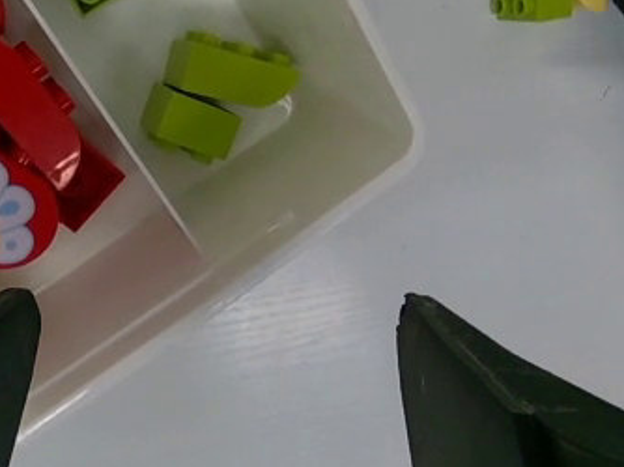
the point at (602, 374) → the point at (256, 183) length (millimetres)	292
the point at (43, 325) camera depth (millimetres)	290
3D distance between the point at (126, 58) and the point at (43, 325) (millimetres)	116
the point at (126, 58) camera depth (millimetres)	302
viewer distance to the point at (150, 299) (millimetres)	268
